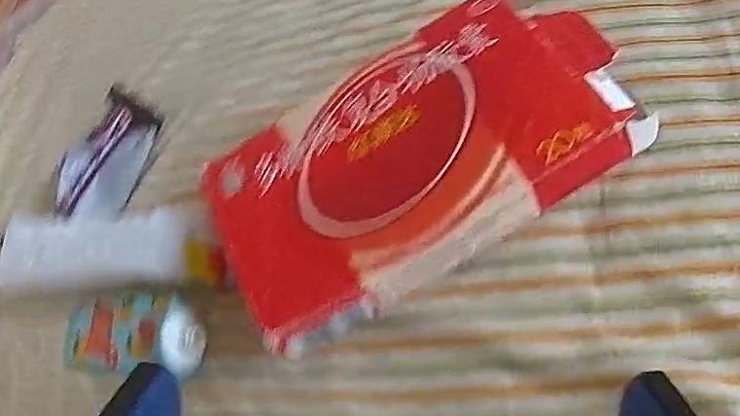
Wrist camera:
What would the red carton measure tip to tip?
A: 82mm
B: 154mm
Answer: B: 154mm
